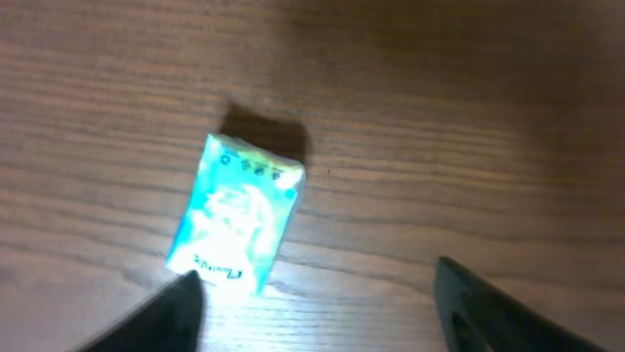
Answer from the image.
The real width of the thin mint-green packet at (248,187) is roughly five centimetres.
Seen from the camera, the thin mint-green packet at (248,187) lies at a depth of fifteen centimetres.
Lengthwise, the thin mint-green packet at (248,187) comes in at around seven centimetres.
